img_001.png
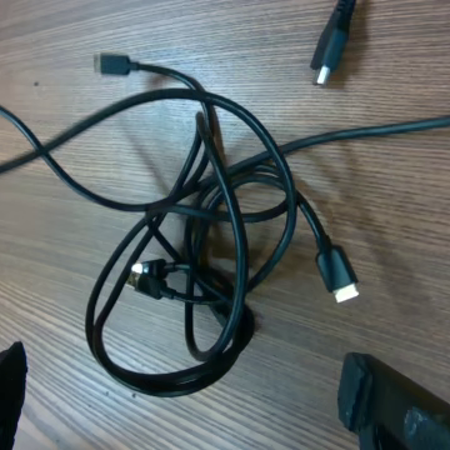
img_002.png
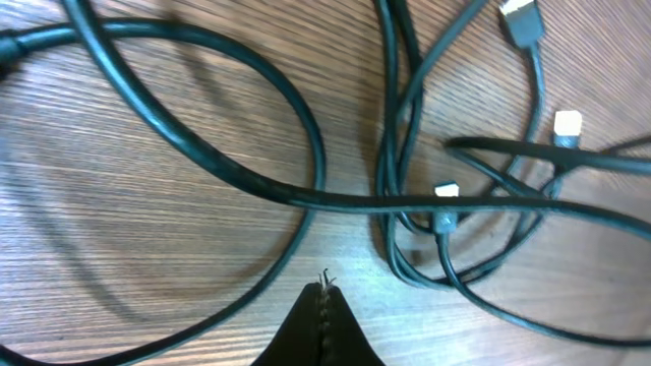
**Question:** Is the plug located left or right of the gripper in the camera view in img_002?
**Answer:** right

